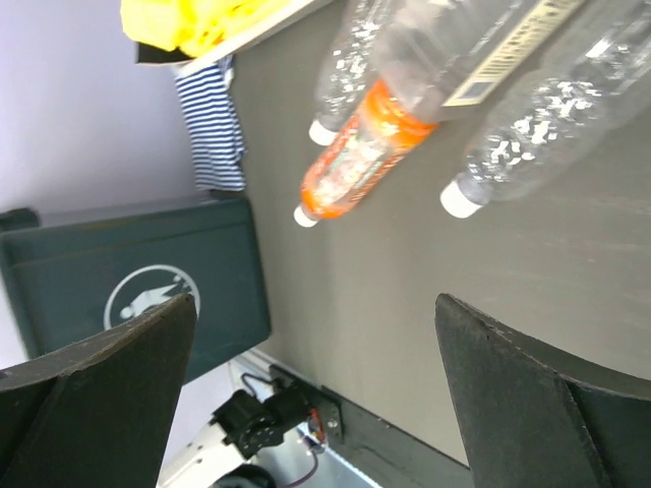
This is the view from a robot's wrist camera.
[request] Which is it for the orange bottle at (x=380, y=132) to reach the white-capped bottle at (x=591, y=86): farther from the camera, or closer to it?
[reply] closer
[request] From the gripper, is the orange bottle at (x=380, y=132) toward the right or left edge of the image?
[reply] right
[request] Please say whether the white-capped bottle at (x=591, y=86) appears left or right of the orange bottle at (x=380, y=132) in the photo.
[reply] right
